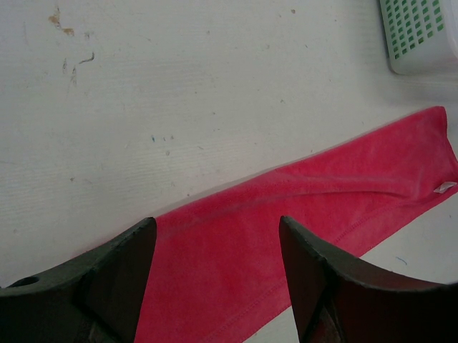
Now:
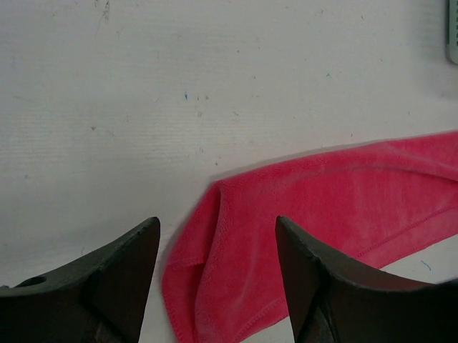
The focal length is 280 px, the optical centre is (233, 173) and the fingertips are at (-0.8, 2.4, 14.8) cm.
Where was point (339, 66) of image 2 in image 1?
[291, 92]
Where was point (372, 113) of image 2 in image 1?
[328, 128]
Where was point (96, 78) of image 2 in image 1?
[70, 135]
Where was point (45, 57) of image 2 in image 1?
[22, 123]
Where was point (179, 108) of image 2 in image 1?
[148, 151]
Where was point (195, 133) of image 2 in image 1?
[165, 171]
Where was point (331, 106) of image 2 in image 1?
[289, 128]
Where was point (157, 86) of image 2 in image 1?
[125, 134]
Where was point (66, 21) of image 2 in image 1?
[39, 90]
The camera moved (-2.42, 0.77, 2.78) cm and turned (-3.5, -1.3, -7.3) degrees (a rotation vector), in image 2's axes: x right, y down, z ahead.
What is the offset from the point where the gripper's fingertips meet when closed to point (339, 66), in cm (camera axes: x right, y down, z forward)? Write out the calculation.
Match in image 1: (291, 92)
Lens distortion: small
Corrected for the turn = (291, 92) rotated by (3.5, 1.3, 7.3) degrees = (310, 81)
Disparity in x = 310 - 339 = -29 px
Pixels from centre = 310 - 233 = 77 px
Depth = (focal length * move right - pixels from centre * move ahead) / disparity = (280 * (-2.42) - 77 * 2.78) / (-29) = (-677.6 - 214.06) / (-29) = -891.66 / (-29) = 30.7 cm
Right of the camera ~ 11.8 cm
Down from the camera ~ -11.9 cm
From the fingertips = (right, down, depth) - fingertips = (11.8, -11.9, 30.7) - (-0.8, 2.4, 14.8) = (12.6, -14.3, 15.9) cm
Would the fingertips close on that exact spot? no
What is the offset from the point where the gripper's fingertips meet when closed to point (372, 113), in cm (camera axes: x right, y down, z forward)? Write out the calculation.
Match in image 1: (328, 128)
Lens distortion: small
Corrected for the turn = (328, 128) rotated by (3.5, 1.3, 7.3) degrees = (342, 123)
Disparity in x = 342 - 372 = -30 px
Pixels from centre = 342 - 233 = 109 px
Depth = (focal length * move right - pixels from centre * move ahead) / disparity = (280 * (-2.42) - 109 * 2.78) / (-30) = (-677.6 - 303.02) / (-30) = -980.62 / (-30) = 32.7 cm
Right of the camera ~ 16.4 cm
Down from the camera ~ -7.2 cm
From the fingertips = (right, down, depth) - fingertips = (16.4, -7.2, 32.7) - (-0.8, 2.4, 14.8) = (17.2, -9.6, 17.9) cm
Would the fingertips close on that exact spot? no
